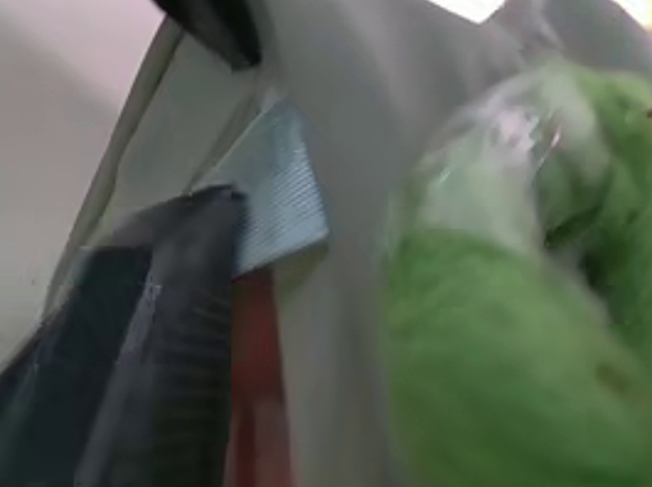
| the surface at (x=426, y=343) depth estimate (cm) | 8.4 |
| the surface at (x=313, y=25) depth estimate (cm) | 13.1 |
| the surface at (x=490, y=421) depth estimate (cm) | 8.1 |
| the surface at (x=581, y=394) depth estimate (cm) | 8.2 |
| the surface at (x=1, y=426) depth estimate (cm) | 6.6 |
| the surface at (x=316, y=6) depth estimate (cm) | 13.3 |
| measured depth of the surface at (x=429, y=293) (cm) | 8.7 |
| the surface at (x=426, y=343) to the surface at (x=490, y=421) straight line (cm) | 0.9 |
